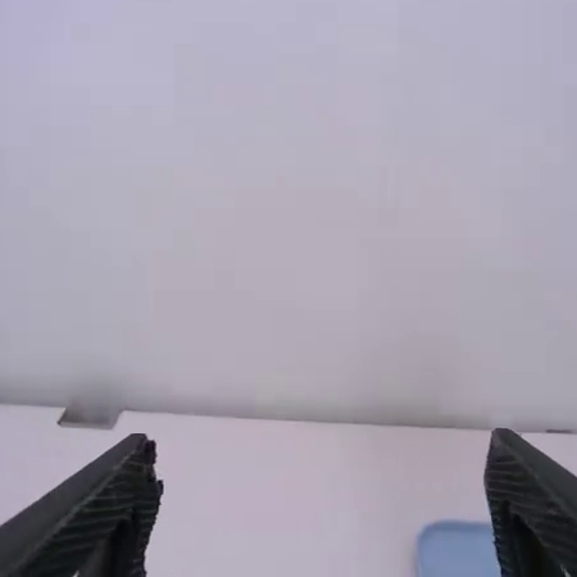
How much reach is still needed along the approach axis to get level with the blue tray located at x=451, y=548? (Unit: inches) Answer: 9.3
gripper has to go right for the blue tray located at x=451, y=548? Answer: Yes.
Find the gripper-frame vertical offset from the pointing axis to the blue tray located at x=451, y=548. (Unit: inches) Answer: 14.1 down
